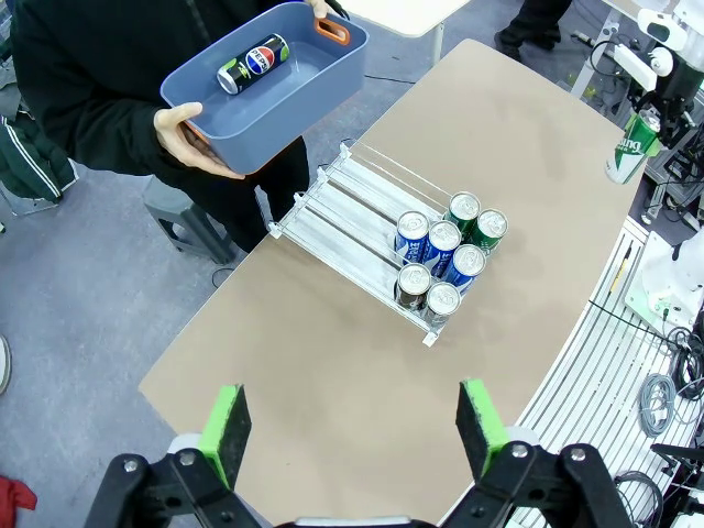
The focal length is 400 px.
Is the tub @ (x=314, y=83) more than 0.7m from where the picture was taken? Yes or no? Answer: no
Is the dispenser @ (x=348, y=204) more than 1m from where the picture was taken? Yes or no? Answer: no
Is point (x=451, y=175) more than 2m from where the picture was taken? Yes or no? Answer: no
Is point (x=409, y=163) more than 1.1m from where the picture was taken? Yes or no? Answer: no
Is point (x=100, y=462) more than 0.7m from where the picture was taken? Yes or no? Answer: yes
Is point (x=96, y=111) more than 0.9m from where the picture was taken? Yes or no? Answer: no
